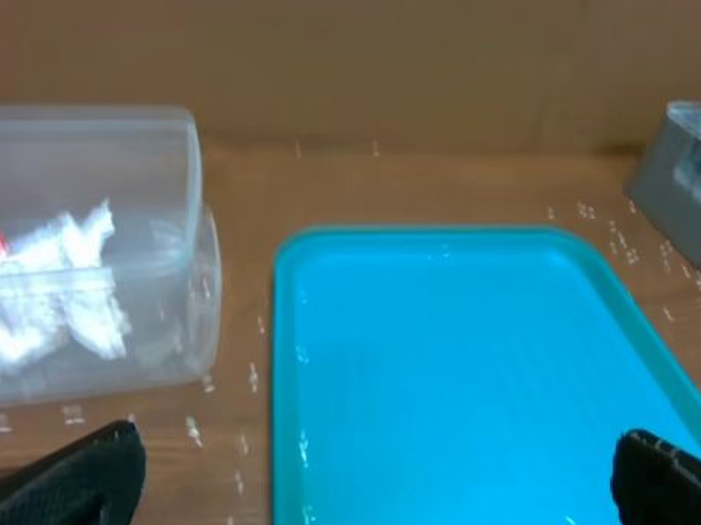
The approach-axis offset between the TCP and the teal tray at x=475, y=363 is two hundred thirty-five millimetres.
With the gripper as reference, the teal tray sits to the right.
